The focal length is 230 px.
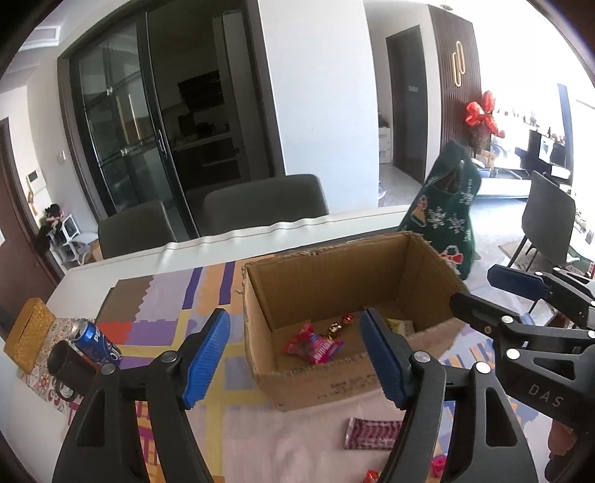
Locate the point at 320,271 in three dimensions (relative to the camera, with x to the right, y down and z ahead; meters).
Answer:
(0.034, 0.025, 0.294)

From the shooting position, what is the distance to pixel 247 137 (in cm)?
132.8

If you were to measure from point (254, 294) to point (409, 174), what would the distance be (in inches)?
131.43

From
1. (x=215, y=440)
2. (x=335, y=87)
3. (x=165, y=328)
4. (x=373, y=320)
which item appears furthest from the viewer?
(x=335, y=87)

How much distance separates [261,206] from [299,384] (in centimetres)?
55.0

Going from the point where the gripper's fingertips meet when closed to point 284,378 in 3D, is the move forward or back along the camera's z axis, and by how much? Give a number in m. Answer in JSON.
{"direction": "forward", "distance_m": 0.035}

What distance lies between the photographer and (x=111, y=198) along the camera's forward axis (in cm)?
132.3

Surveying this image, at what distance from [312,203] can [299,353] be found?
0.461 meters

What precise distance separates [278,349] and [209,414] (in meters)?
0.148

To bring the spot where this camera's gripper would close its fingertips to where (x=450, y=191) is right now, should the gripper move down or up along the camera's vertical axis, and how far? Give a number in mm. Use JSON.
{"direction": "up", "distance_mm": 137}

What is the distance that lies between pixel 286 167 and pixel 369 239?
1113 mm

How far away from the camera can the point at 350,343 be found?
31.5 centimetres

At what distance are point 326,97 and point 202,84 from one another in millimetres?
2533

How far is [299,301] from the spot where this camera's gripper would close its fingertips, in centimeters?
19.4

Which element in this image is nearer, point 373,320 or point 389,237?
point 373,320

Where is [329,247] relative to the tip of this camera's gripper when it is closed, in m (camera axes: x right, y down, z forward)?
(0.043, -0.041, 0.148)

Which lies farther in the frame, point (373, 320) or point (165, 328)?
point (165, 328)

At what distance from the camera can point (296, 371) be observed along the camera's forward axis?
16.1 centimetres

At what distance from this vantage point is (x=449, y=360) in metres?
0.261

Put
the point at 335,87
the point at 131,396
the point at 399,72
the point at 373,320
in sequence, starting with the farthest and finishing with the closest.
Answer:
1. the point at 399,72
2. the point at 335,87
3. the point at 373,320
4. the point at 131,396

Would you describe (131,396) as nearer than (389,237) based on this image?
Yes

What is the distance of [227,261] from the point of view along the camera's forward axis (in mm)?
535

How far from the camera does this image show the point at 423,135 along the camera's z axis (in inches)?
96.45

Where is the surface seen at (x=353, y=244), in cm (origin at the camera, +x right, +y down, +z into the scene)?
(7.3, -1.1, 27.9)

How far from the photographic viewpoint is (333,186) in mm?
1381

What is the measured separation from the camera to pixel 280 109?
3.482 ft

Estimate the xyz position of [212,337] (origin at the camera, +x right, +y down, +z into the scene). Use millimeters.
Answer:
(-39, 40, 99)
